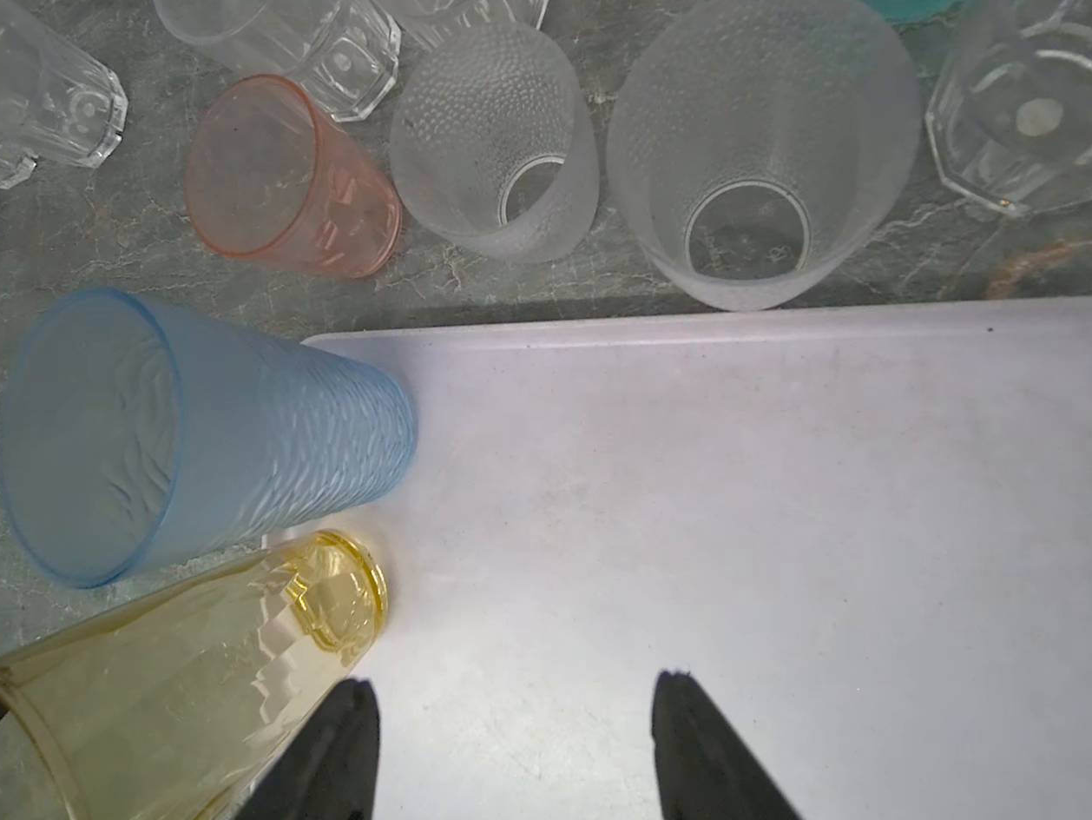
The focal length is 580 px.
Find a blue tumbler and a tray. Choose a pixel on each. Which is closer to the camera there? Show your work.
Blue tumbler: at (186, 434), depth ~ 15.8 cm
Tray: at (926, 521), depth ~ 21.1 cm
Depths: 15.8 < 21.1
Closer: blue tumbler
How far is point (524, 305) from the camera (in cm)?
27.9
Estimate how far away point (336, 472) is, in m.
0.229
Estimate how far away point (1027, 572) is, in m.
0.200
